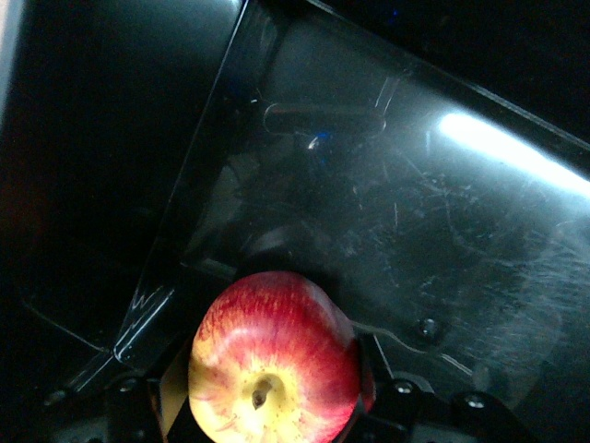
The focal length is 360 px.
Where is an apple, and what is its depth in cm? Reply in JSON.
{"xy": [273, 367], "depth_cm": 12.8}
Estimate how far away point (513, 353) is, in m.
0.186
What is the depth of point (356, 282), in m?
0.184
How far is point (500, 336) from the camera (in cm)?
18.4
